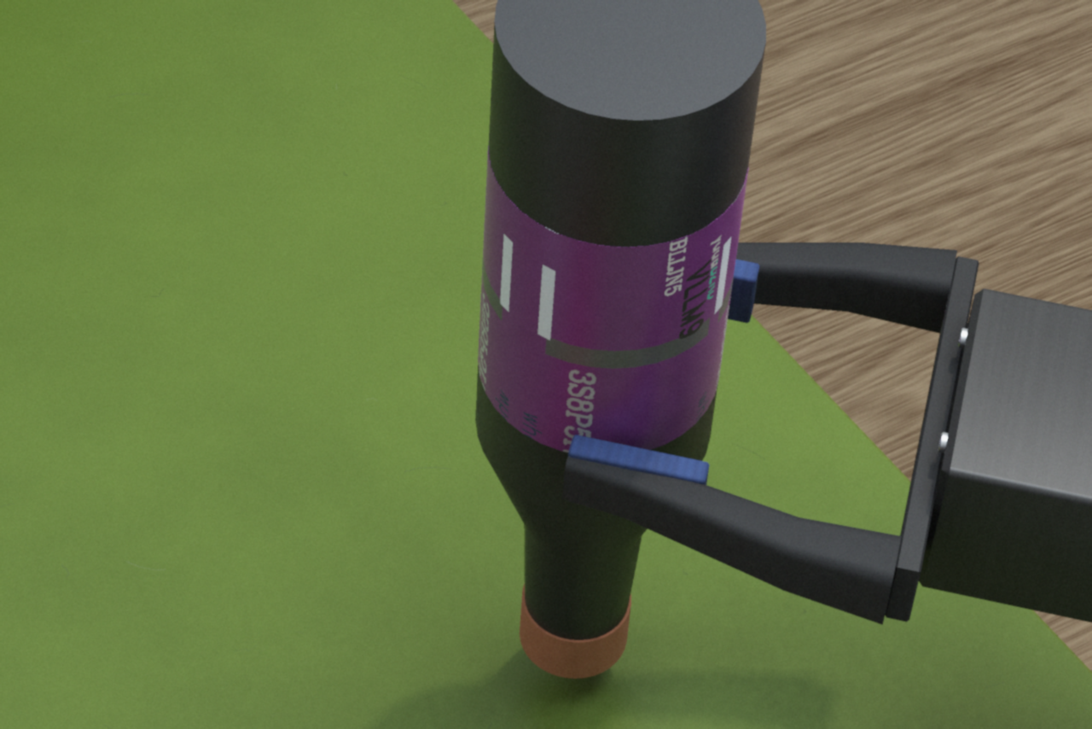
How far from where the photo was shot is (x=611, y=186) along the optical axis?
26.48 inches

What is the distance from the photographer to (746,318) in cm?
78.4

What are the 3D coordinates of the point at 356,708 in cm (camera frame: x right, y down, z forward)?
(-5.3, 9.6, 85.3)

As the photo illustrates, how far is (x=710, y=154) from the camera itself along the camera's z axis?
674 mm

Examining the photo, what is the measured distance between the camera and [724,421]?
36.70 inches

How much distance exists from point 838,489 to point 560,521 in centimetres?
16.2

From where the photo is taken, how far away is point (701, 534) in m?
0.730

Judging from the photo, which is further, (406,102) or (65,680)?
(406,102)

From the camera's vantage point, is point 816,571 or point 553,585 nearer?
point 816,571

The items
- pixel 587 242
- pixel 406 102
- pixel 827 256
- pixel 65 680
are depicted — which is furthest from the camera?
pixel 406 102

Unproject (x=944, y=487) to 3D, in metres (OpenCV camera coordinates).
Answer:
(0.094, 0.029, 0.722)

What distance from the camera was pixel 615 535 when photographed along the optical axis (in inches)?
30.73

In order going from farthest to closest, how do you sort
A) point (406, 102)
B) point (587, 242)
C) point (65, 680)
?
point (406, 102), point (65, 680), point (587, 242)

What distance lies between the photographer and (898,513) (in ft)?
2.965

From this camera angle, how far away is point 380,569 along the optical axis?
2.921ft

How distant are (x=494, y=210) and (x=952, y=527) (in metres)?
0.134

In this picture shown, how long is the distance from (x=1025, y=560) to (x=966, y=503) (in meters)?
0.024

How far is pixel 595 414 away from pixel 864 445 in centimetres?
21.0

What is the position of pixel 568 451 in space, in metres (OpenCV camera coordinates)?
(0.005, 0.021, 0.744)

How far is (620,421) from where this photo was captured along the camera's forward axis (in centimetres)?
73.4

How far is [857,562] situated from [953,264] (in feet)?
0.326

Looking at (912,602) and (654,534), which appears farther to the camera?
(654,534)

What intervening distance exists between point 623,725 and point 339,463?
0.431 feet
